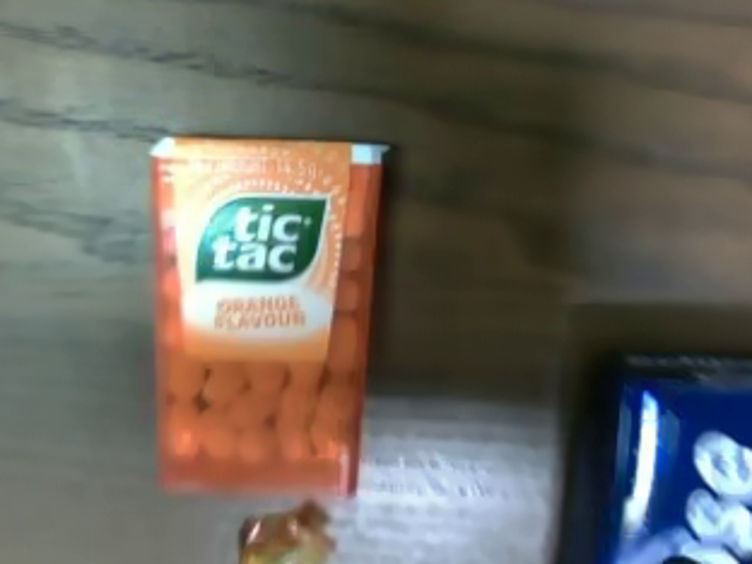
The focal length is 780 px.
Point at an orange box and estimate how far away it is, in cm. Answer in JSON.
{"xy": [266, 203], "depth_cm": 13.2}
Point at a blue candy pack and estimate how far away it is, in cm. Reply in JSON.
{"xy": [712, 442], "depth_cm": 13.0}
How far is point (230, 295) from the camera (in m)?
0.136
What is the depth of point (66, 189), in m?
0.146
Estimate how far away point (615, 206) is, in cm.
14.4
